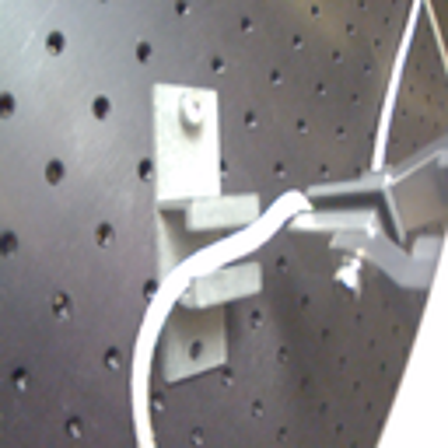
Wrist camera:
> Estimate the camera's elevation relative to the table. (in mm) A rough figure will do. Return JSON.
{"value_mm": 129}
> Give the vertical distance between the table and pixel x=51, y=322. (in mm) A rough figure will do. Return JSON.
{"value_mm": 0}
